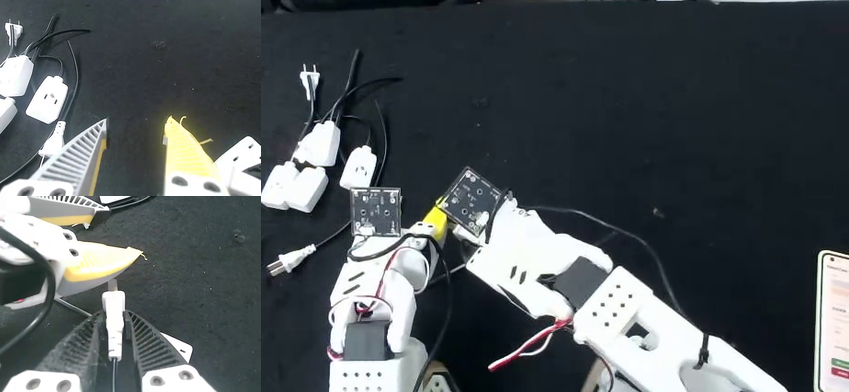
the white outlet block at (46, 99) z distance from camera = 0.202 m
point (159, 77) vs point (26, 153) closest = point (26, 153)
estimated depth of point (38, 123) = 0.213 m
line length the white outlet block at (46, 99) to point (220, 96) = 0.211 m
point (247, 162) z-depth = 0.172 m
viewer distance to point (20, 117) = 0.218 m
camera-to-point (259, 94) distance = 0.241 m
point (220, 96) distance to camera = 0.239 m
